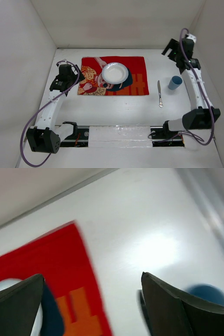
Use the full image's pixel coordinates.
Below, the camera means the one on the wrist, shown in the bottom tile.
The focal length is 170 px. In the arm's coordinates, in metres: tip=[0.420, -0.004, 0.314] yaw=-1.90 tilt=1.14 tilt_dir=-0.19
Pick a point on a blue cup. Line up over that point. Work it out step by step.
Blue cup: pixel (207, 294)
Going straight down, the gripper lands at: (131, 290)
Gap right in the picture ≈ 0.137 m
Gap up in the picture ≈ -0.015 m
Picture right, in the arm's axes = (cos(yaw), sin(yaw)) = (cos(-1.90), sin(-1.90)) = (-0.323, -0.946)
Picture up, in the arm's axes = (-sin(yaw), cos(yaw)) = (0.946, -0.323)
Move = gap right * picture right + gap up * picture up = 0.137 * (-0.323, -0.946) + (-0.015) * (0.946, -0.323) = (-0.058, -0.125) m
New position = tip + move = (0.420, -0.004) + (-0.058, -0.125) = (0.362, -0.129) m
Distance to move = sqrt((-0.058)^2 + (-0.125)^2) = 0.138 m
Lined up before the move (within 0.02 m)? 0.138 >= 0.02, so no
